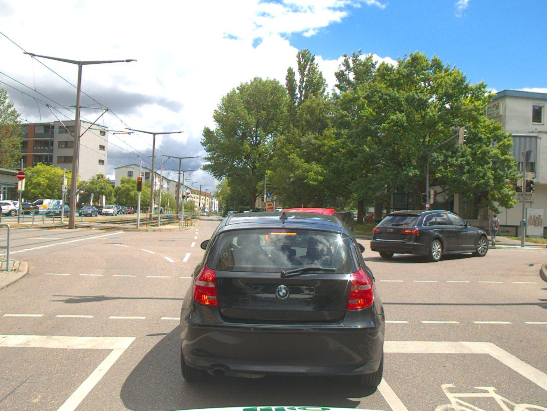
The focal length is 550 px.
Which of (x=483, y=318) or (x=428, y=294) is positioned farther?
(x=428, y=294)

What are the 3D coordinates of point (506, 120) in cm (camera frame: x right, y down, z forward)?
(1795, -626, 4298)

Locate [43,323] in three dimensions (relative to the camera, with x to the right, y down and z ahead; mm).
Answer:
(-2896, 1410, 6886)

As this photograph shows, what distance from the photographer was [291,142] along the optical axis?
5198cm

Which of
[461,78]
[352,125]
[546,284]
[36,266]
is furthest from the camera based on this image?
[352,125]

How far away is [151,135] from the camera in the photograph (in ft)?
205

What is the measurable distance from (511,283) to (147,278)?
7.41 meters

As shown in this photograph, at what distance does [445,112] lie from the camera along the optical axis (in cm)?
3664

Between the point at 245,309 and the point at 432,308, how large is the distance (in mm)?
5154

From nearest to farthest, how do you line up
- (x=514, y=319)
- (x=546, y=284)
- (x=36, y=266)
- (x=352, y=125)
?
(x=514, y=319) < (x=546, y=284) < (x=36, y=266) < (x=352, y=125)

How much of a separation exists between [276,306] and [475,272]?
1047 centimetres

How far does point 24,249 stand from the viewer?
17.6 meters

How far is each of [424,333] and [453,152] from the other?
30.7 meters

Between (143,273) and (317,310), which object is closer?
(317,310)

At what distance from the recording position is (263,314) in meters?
4.07

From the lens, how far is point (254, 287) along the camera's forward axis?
13.3 ft

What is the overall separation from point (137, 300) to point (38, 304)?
146cm

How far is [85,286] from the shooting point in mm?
9811

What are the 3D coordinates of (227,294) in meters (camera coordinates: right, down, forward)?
(-0.35, 0.64, 4.20)

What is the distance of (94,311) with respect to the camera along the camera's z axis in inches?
303

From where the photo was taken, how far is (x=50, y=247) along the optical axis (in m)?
18.6

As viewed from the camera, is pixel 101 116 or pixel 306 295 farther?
pixel 101 116

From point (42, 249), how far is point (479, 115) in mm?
34446
